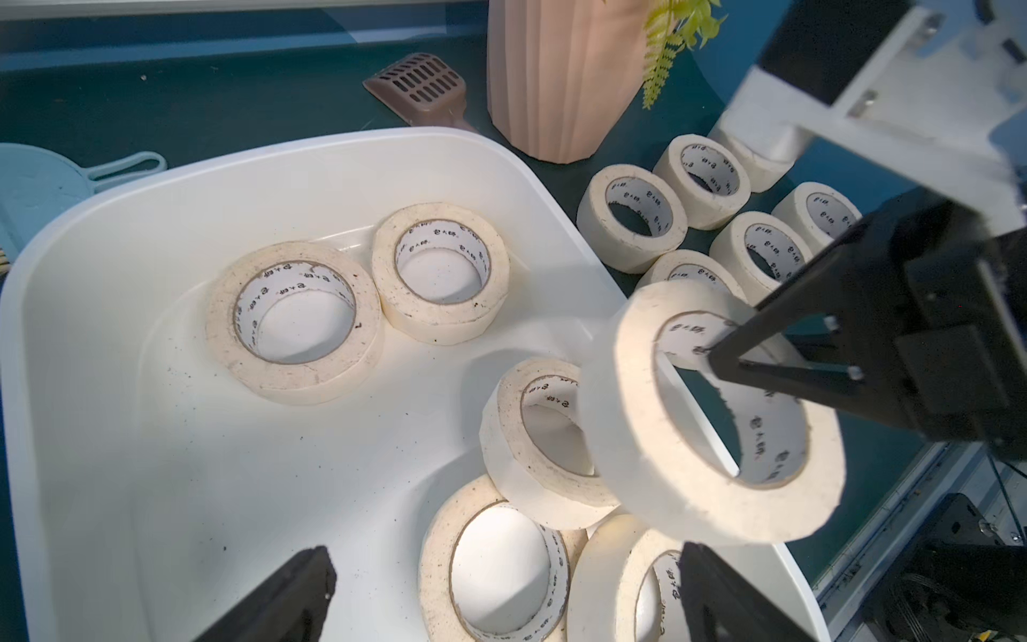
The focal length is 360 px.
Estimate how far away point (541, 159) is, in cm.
42.0
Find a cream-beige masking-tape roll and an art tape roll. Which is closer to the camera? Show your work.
Cream-beige masking-tape roll: at (772, 504), depth ≈ 15.1 cm
Art tape roll: at (429, 226), depth ≈ 31.7 cm
Compare the depths: 15.1 < 31.7
Closer to the camera: cream-beige masking-tape roll
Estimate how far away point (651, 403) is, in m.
0.154
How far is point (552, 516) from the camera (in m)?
0.224
